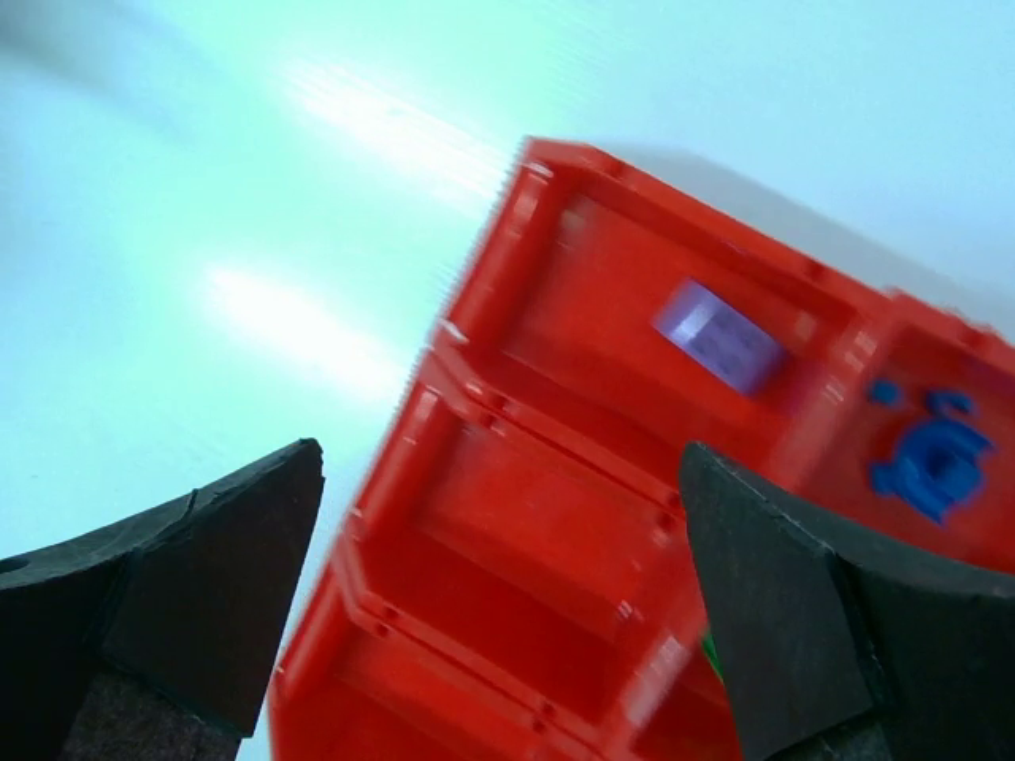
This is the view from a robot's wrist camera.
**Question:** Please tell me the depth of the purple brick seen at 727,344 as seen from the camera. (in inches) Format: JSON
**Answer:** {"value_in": 12.3}

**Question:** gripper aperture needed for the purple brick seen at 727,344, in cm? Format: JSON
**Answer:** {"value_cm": 3.1}

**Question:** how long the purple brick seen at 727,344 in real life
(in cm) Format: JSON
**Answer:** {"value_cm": 6.1}

